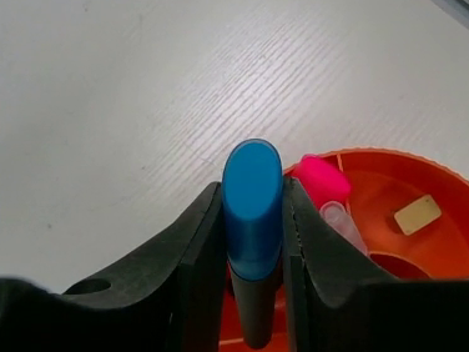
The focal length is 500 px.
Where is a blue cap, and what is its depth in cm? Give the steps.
Location: (252, 172)
Opposite edges: (225, 210), (281, 210)
Span in the image = 281 - 225 = 56 px
Actual span: about 1.3 cm
Distance = focal length * actual span / span in the image = 500 * 1.3 / 56 = 11.6 cm
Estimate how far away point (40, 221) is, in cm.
32.1
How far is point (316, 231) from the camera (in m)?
0.098
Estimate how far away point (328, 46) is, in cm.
33.1
